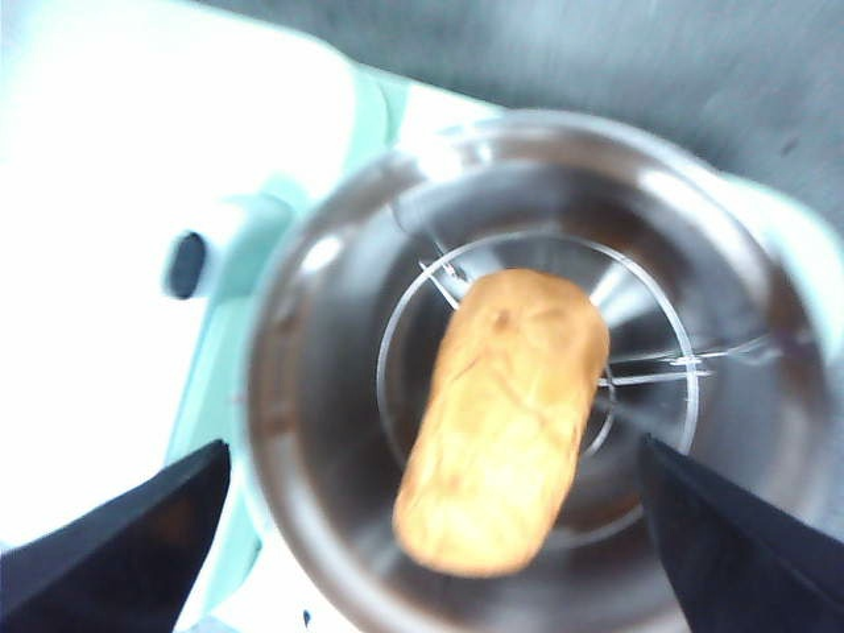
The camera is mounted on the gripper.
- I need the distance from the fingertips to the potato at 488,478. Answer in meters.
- 0.044 m
